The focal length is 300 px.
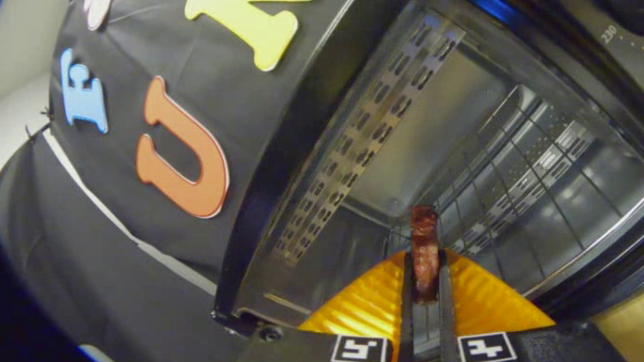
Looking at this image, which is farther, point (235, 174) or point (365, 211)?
point (235, 174)

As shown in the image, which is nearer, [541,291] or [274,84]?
[541,291]

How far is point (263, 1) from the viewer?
415 millimetres

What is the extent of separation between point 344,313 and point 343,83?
0.083m

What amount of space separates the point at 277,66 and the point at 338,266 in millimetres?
357

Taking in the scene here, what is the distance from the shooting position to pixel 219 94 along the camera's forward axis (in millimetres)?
515

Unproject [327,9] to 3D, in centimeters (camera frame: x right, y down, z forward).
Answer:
(-1.1, -28.6, 38.7)

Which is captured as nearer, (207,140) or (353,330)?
(353,330)

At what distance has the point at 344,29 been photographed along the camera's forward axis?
6.7 cm

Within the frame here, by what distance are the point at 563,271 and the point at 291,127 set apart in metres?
0.149

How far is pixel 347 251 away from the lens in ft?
0.989

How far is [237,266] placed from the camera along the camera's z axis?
0.496 feet

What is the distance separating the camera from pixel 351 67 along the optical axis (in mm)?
75

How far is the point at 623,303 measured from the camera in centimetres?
8.4

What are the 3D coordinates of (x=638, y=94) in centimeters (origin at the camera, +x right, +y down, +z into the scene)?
(8.3, -2.4, 4.4)

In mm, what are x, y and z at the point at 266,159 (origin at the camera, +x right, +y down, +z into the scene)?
(-18, -7, 98)

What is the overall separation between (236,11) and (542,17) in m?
0.528

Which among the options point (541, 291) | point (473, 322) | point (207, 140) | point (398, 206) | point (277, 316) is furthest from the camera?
point (207, 140)

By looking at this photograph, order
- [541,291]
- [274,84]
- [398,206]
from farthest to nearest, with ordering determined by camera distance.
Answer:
[274,84] > [398,206] > [541,291]

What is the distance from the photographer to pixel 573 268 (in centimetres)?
10.7

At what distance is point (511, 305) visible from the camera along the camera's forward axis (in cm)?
7.9

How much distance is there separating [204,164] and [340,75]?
0.576 metres

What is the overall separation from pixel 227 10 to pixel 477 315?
0.577m
